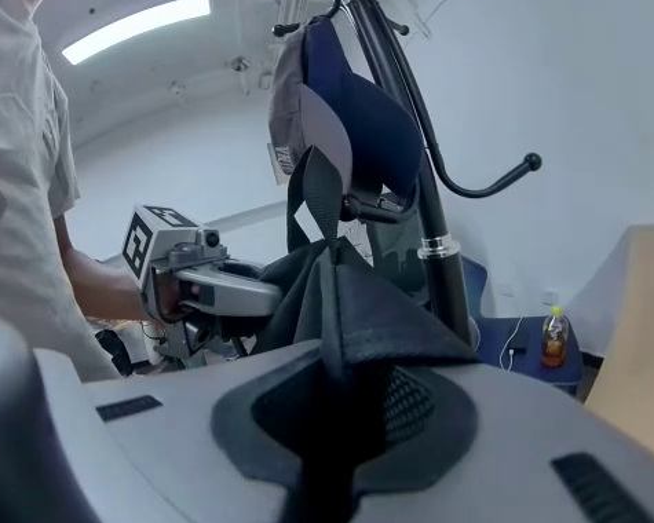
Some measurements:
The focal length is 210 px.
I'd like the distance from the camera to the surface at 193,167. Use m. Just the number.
2.134
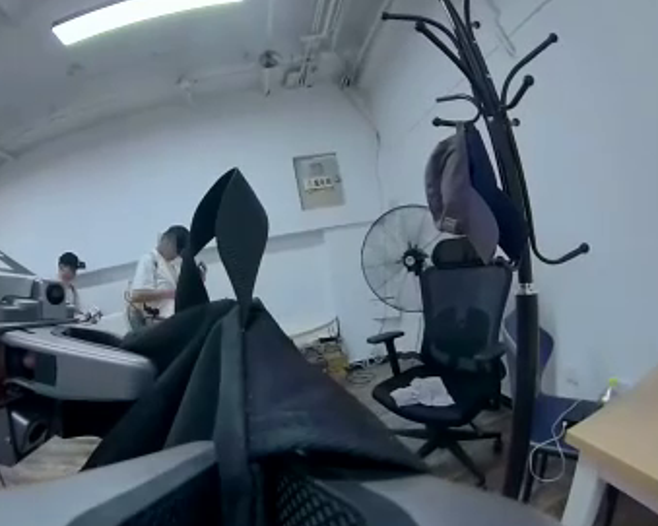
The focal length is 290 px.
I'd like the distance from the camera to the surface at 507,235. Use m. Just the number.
0.579
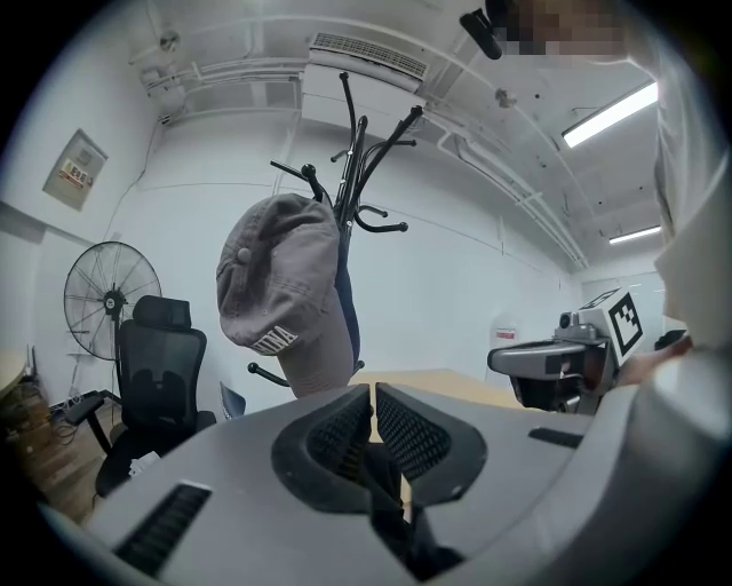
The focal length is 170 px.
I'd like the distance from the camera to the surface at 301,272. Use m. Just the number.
0.169
